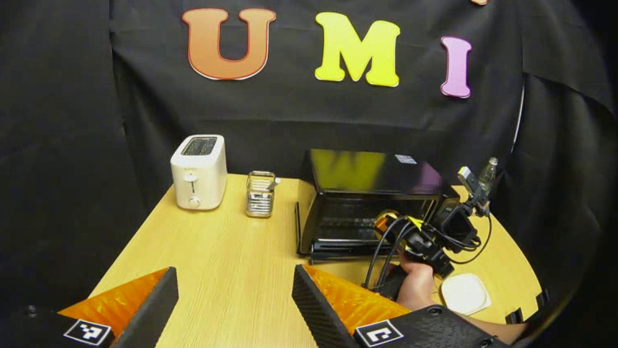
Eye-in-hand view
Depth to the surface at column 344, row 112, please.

34.6 in

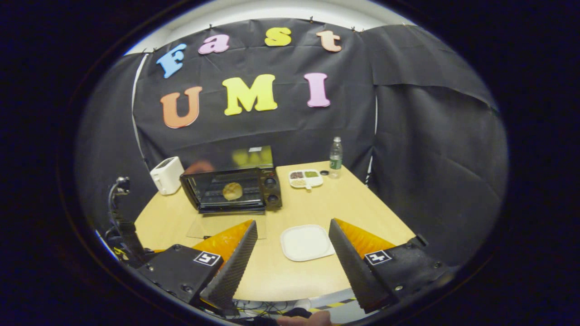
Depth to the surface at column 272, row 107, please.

35.1 in

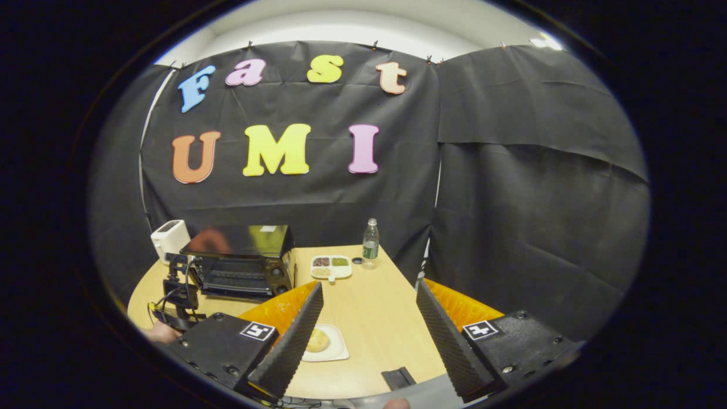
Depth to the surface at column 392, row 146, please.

40.3 in

